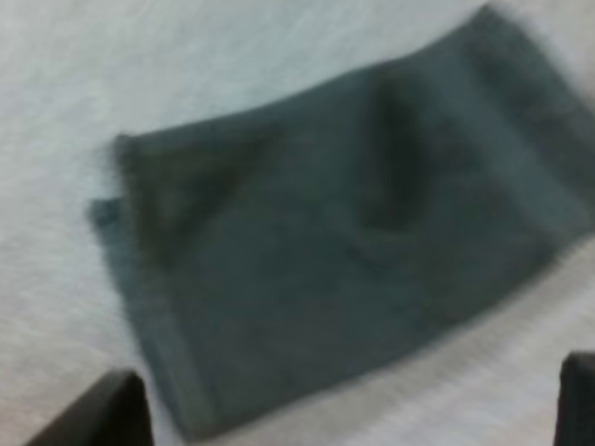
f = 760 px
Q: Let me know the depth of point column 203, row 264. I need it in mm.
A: 383 millimetres
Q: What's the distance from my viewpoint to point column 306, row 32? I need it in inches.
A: 16.8 inches
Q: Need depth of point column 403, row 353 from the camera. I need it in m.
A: 0.388 metres
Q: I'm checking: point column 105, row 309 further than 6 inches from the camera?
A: yes
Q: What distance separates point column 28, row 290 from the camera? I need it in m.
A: 0.366 metres
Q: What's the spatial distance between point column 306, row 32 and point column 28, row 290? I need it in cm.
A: 20.1 centimetres
